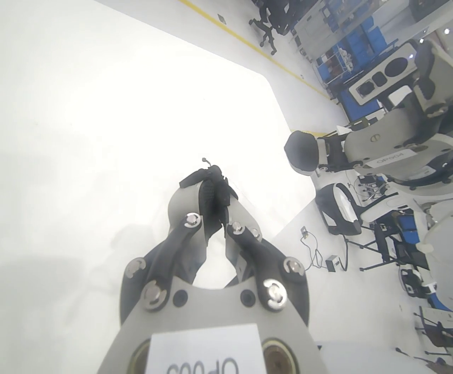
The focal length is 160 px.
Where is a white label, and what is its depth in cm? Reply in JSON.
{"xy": [231, 350], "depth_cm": 4.6}
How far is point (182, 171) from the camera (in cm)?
31.1
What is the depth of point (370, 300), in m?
2.355
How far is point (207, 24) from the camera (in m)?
1.845
